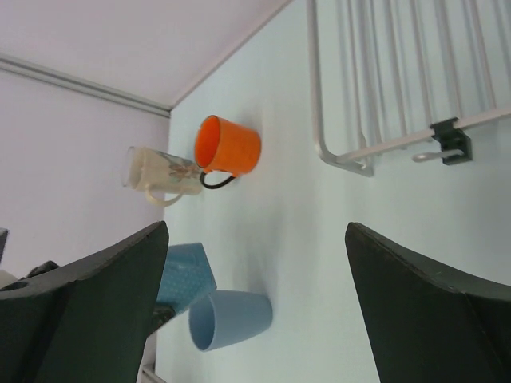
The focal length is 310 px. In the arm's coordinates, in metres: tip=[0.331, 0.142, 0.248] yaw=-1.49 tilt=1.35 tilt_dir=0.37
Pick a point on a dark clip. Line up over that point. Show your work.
Dark clip: at (449, 141)
Where the gripper would land: (461, 259)
Offset right in the image ≈ 0.032 m (measured parallel to the ground, though from here the point appears left of the landing spot)
Offset up in the image ≈ 0.086 m
Image right, in the arm's axes = (cos(yaw), sin(yaw)) = (cos(-1.49), sin(-1.49)) = (0.081, -0.997)
Image up, in the arm's axes = (-sin(yaw), cos(yaw)) = (0.997, 0.081)
Move = offset right × image right + offset up × image up = 0.032 × (0.081, -0.997) + 0.086 × (0.997, 0.081) = (0.088, -0.025) m
Target = tip + move = (0.331, 0.142) + (0.088, -0.025) = (0.419, 0.117) m
Length of the move = √(0.088² + (-0.025)²) = 0.091 m
Lined up already (within 0.02 m)? 0.091 ≥ 0.02, so no
